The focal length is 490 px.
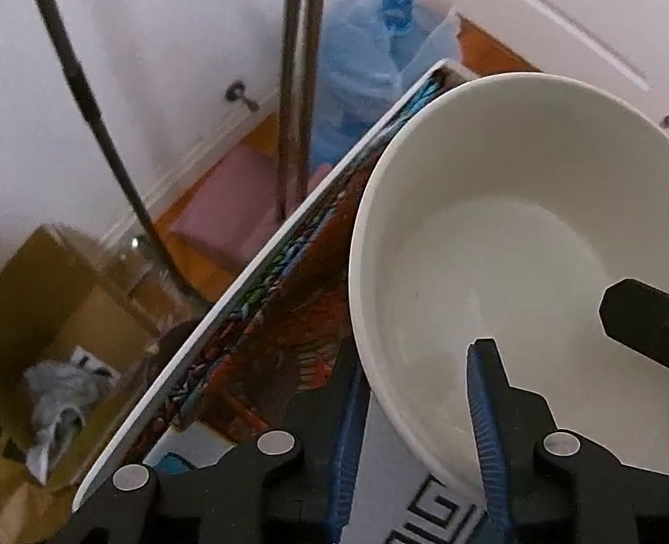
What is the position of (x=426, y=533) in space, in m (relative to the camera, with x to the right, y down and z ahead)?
(0.027, 0.089, 0.146)

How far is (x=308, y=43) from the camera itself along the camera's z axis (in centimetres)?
36.2

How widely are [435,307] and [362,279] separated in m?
0.04

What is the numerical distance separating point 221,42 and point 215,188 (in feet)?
1.20

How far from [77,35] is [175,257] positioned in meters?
0.60

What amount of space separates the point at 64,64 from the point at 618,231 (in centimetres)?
42.6

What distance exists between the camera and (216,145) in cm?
96.6

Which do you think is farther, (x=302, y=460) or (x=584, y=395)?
(x=584, y=395)

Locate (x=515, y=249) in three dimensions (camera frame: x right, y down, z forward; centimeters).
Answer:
(5.6, -0.7, 14.3)

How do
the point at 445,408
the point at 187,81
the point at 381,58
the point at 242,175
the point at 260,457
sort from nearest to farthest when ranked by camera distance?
the point at 260,457, the point at 445,408, the point at 381,58, the point at 187,81, the point at 242,175

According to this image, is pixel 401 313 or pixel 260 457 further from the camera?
pixel 401 313

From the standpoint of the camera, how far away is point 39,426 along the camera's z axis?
74.1 cm

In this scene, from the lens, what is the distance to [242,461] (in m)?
0.08

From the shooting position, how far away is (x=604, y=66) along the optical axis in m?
0.95

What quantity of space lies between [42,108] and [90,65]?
0.08m

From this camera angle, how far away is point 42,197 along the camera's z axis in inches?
24.77

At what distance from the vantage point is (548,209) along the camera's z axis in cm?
14.6

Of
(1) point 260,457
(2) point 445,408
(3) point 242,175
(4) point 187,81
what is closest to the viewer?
(1) point 260,457

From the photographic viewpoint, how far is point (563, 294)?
141 mm

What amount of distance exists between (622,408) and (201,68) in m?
0.77

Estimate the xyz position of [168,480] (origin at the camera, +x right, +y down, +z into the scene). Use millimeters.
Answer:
(-30, 36, 76)

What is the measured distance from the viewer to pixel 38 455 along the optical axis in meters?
0.68

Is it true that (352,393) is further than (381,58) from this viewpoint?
No
